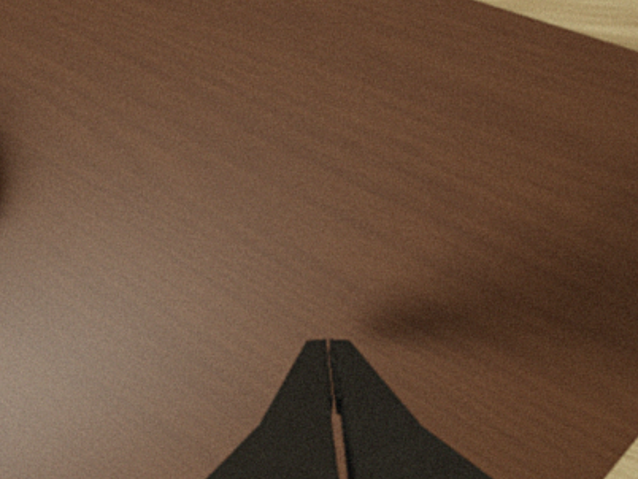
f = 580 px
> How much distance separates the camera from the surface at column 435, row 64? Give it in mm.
117
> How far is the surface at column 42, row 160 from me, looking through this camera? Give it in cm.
16.5
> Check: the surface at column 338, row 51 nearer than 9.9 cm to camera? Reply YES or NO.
NO.
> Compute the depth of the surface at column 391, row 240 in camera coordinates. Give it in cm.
12.8
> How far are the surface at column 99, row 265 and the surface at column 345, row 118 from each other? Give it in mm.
87
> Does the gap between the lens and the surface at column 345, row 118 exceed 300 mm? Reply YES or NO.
NO.
